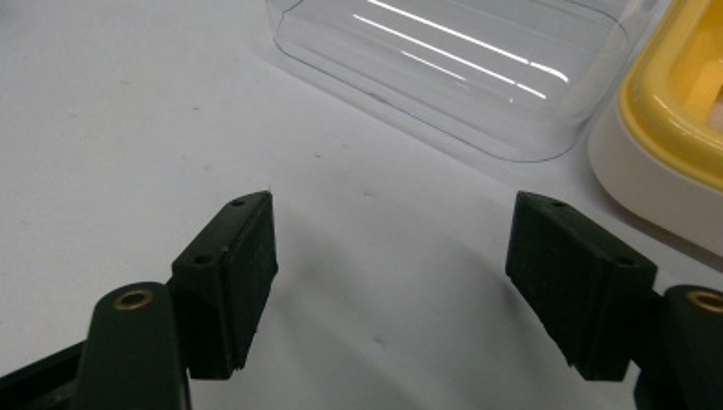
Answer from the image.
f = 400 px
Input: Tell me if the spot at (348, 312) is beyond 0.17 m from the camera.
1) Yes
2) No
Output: 2)
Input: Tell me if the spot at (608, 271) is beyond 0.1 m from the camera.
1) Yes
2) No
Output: 2)
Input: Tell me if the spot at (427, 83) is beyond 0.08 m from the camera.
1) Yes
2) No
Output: 1)
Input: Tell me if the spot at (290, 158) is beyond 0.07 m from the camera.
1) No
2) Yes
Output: 2)
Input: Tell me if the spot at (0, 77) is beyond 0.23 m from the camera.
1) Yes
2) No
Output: 2)
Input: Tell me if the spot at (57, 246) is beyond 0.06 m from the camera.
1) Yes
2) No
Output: 1)
